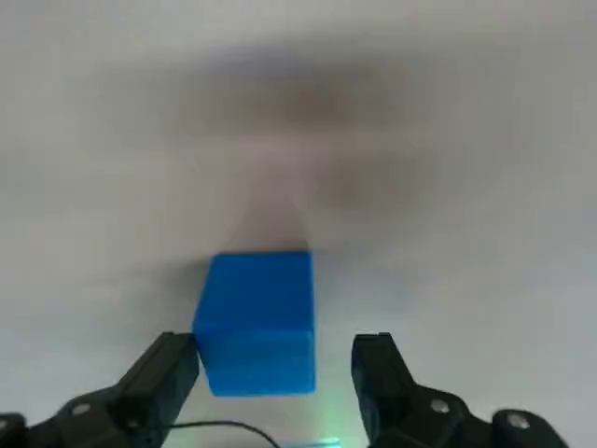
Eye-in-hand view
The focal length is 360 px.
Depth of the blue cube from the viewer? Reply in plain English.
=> The camera sees the blue cube at a depth of 14.1 cm.
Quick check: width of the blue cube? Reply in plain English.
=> A grasp on the blue cube requires a jaw opening of about 4.7 cm.
